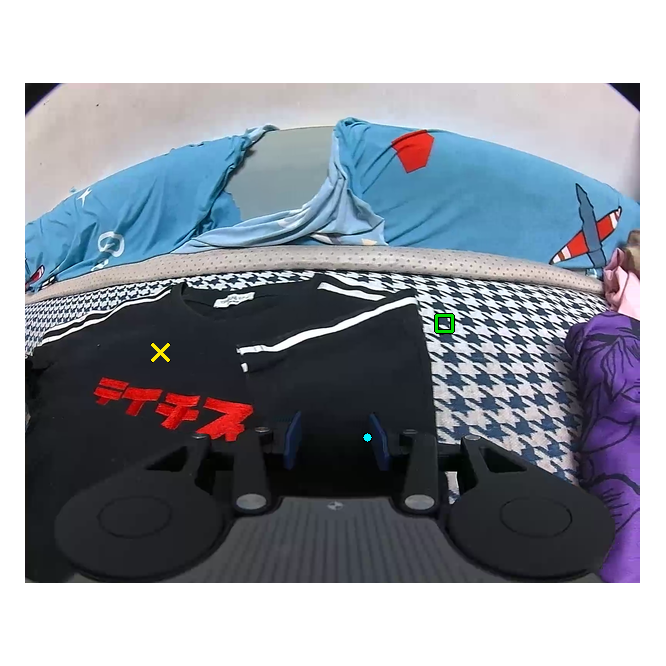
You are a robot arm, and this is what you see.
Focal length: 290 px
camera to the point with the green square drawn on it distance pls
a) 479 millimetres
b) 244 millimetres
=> b
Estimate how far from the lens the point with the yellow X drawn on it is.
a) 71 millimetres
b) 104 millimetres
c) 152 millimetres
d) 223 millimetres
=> d
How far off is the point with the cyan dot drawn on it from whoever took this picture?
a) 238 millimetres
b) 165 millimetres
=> b
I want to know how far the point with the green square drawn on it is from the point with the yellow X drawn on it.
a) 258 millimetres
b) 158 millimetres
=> a
